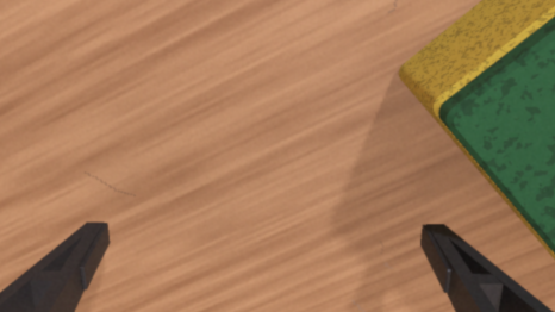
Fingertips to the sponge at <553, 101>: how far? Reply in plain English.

The sponge at <553, 101> lies roughly 69 millimeters from the fingertips.

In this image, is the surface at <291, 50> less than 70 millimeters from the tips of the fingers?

yes

